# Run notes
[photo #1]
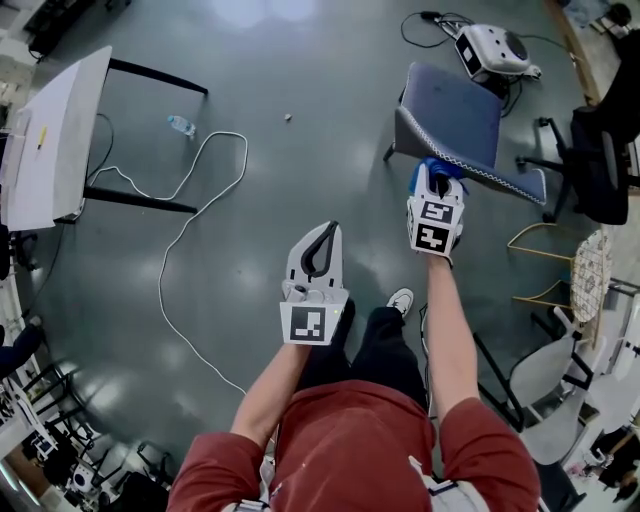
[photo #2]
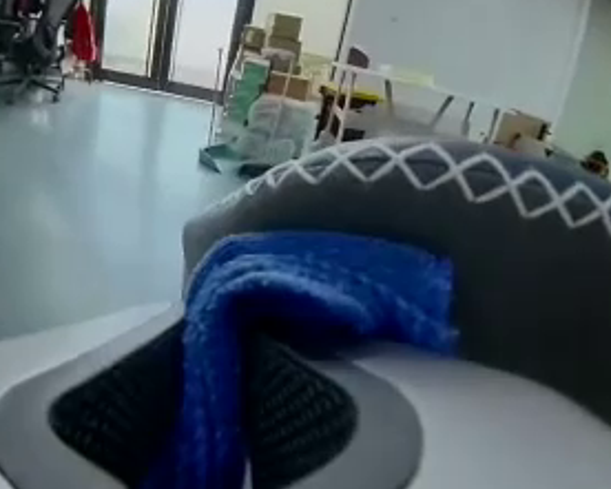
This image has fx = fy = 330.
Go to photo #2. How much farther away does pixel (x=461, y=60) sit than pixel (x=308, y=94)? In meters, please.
0.64m.
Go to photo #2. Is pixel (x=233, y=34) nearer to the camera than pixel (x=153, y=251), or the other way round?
Pixel (x=153, y=251).
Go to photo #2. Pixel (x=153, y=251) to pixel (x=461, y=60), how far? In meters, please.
3.18m.
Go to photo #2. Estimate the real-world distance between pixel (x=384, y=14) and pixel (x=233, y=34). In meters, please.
1.49m.
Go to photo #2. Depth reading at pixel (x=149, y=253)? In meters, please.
1.25m.
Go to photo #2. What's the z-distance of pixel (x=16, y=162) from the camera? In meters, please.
1.38m.
